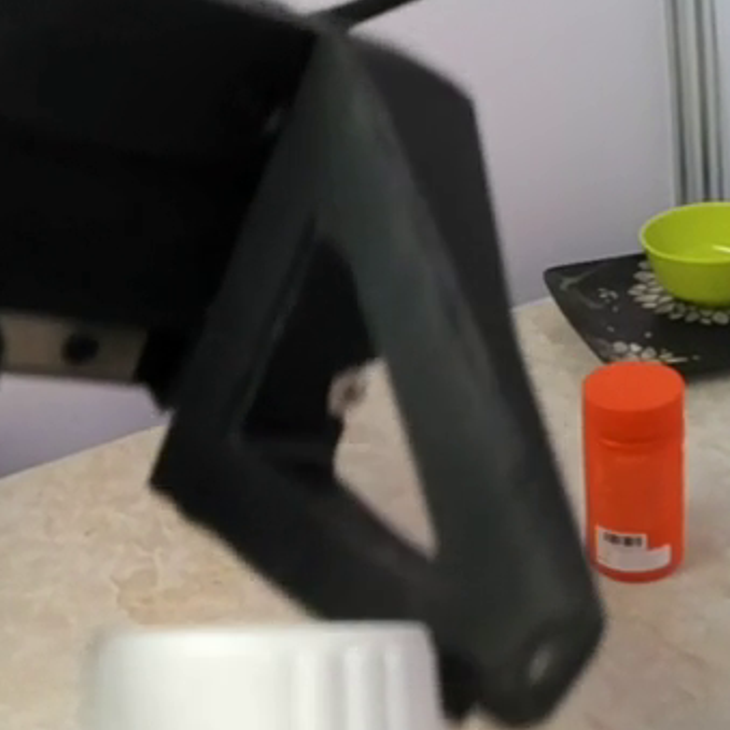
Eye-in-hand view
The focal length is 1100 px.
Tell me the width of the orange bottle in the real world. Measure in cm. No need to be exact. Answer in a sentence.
To grasp the orange bottle, the gripper must open about 5 centimeters.

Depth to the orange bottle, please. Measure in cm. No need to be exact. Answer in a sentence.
Seen from the camera, the orange bottle lies at a depth of 52 centimeters.

